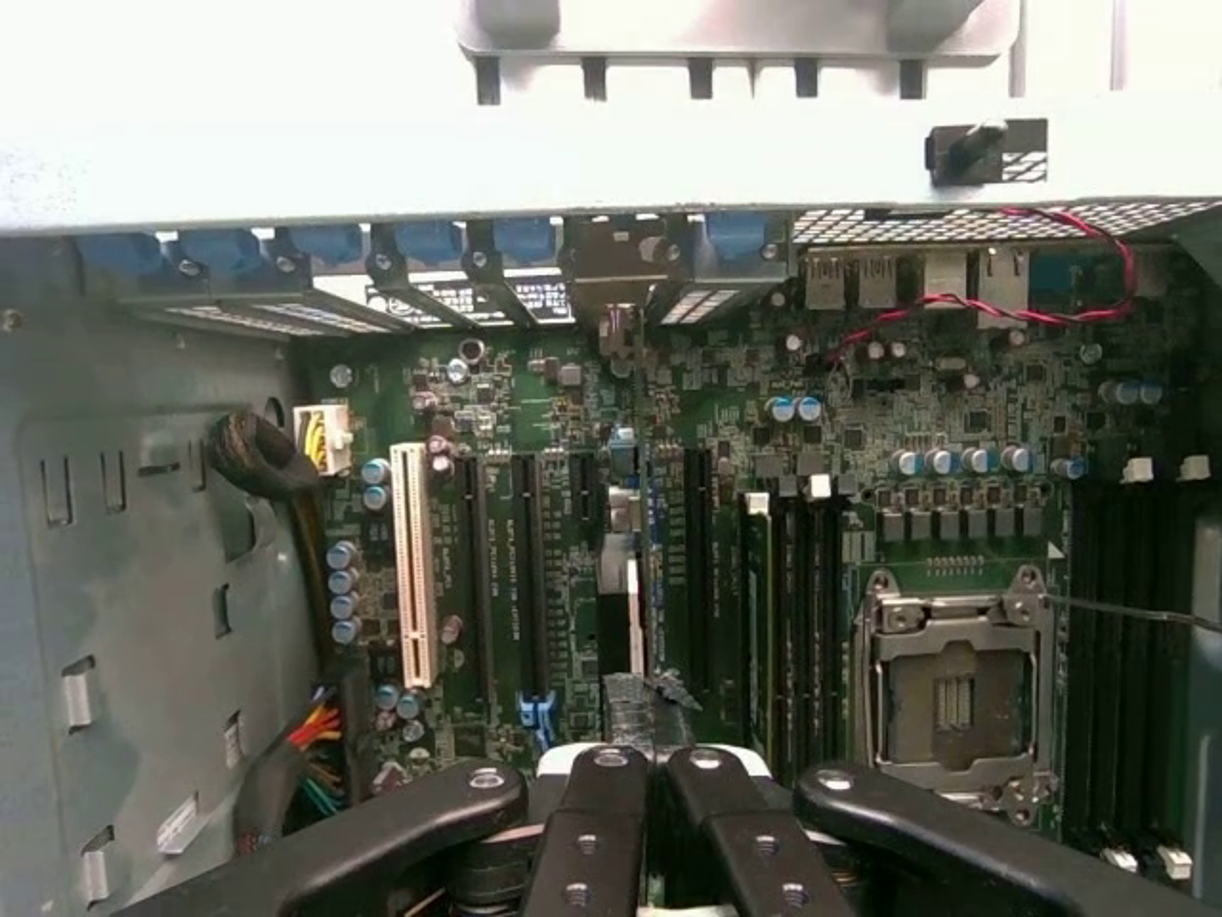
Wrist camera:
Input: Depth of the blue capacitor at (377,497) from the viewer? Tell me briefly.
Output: 26.5 cm.
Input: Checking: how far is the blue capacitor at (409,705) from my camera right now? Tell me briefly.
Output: It's 27.2 cm away.
